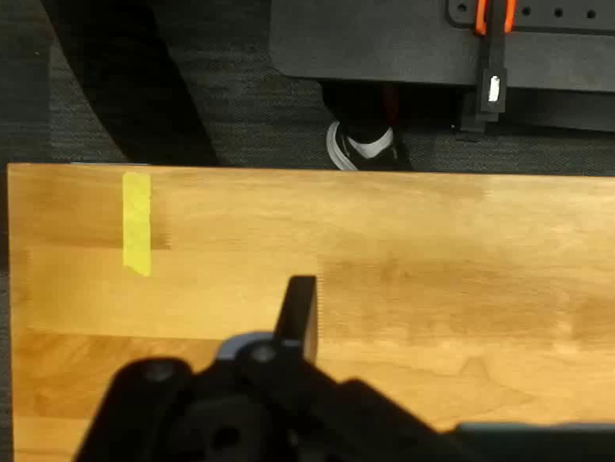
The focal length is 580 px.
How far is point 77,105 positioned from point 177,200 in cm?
97.3

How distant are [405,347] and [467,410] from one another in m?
0.08

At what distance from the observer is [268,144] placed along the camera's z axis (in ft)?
4.30

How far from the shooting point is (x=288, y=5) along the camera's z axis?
0.50m

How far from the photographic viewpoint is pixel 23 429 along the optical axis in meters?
0.56

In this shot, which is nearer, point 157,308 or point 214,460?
point 214,460

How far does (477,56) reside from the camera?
47.8 centimetres

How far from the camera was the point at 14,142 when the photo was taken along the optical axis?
1.40 meters

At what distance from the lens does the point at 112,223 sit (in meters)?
0.53

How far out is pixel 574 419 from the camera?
18.81 inches

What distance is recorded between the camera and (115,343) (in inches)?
21.13

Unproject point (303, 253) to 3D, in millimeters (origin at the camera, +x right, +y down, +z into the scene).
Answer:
(-3, 20, 506)

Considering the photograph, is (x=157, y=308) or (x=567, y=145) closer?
(x=157, y=308)

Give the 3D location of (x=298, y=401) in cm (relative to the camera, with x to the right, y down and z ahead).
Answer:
(-0.1, 2.8, 9.5)

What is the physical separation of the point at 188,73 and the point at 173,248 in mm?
901

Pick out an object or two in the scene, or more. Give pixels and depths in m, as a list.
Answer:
- yellow tape strip [136,223]: 0.527 m

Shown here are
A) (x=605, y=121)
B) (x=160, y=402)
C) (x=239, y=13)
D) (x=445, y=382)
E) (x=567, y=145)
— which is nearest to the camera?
(x=160, y=402)

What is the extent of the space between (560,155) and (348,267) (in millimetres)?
899
